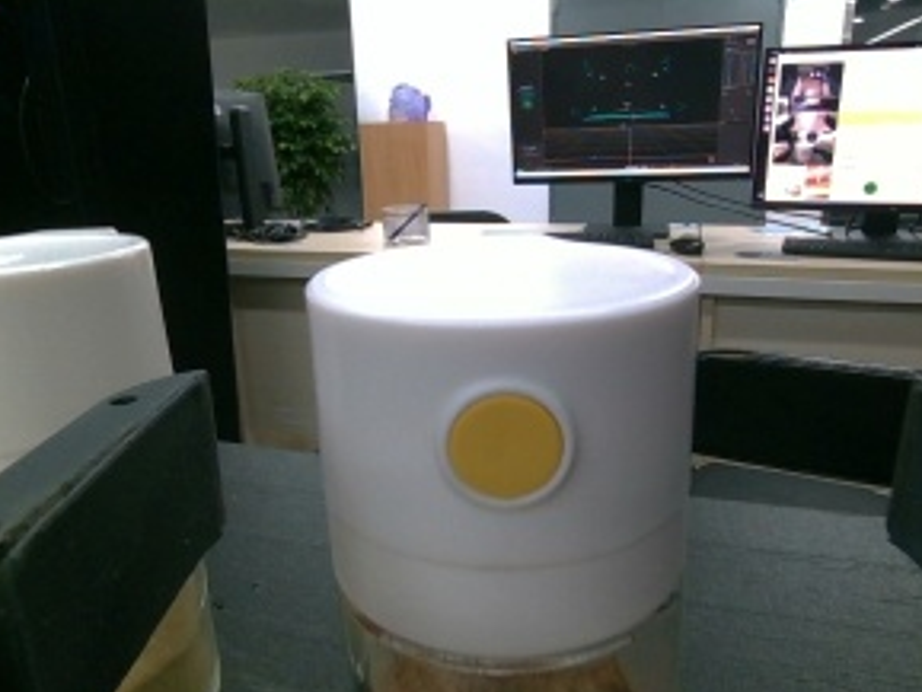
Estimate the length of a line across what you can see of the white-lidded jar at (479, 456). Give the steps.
True span ≈ 5.1 cm
Edge pixels: (323, 456), (687, 456)
Span in pixels = 687 - 323 = 364 px
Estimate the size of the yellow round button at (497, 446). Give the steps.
True span ≈ 1.4 cm
Edge pixels: (448, 446), (563, 446)
Span in pixels = 563 - 448 = 115 px
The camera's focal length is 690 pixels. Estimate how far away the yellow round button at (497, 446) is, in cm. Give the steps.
Depth = focal length * true span / span in pixels = 690 * 1.4 / 115 = 8.4 cm
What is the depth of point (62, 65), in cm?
130.8
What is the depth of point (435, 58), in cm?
453.0
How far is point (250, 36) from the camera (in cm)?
518.5
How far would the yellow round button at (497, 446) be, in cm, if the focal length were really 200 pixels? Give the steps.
Depth = focal length * true span / span in pixels = 200 * 1.4 / 115 = 2.4 cm
